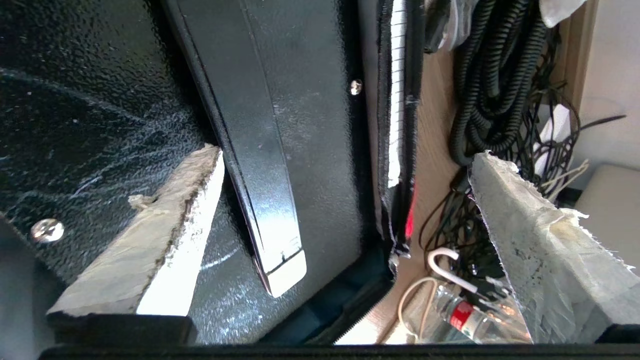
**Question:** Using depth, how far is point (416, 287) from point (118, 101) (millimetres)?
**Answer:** 703 mm

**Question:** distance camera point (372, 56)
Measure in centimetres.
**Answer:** 16.8 cm

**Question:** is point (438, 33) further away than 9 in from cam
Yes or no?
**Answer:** yes

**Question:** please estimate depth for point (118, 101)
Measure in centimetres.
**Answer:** 10.3 cm

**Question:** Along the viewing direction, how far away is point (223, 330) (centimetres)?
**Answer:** 17.5 cm

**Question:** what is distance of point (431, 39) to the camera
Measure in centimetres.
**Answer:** 39.3 cm

